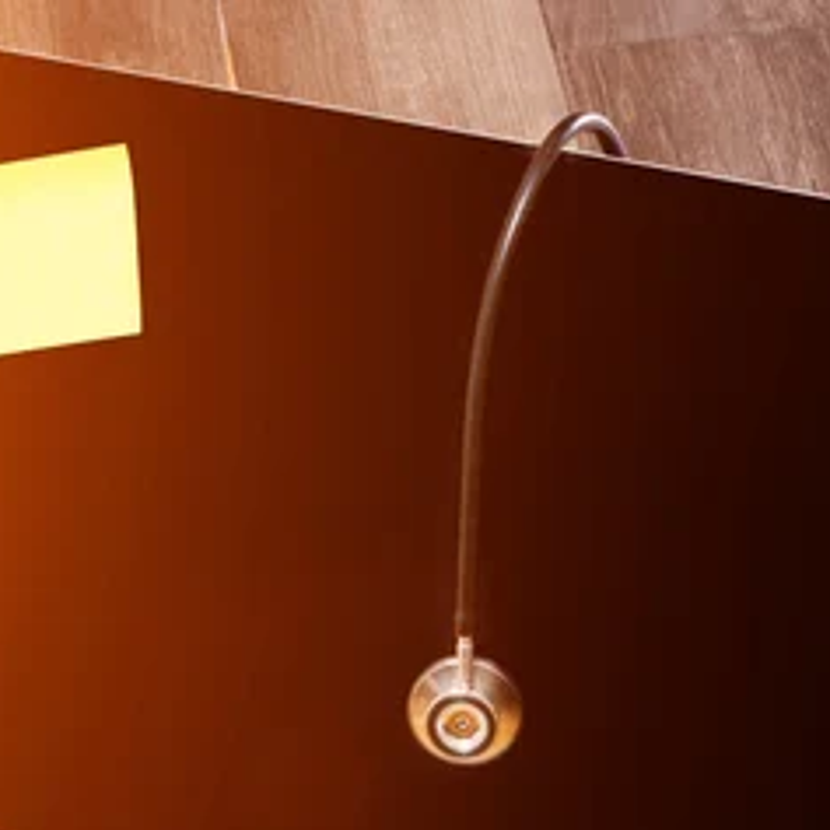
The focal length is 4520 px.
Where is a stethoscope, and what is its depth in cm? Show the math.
Position in the image: (471, 681)
Edge pixels: (450, 758), (562, 120)
Size in pixels = √((562 - 450)² + (758 - 120)²) = 648 px
True size ≈ 25.8 cm
Distance = focal length × true size / size in pixels = 4520 × 25.8 / 648 = 180.0 cm
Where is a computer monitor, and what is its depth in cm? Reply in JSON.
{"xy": [649, 583], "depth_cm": 177.4}
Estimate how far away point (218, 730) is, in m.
1.841
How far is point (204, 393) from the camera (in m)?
1.805
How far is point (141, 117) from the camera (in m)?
1.783
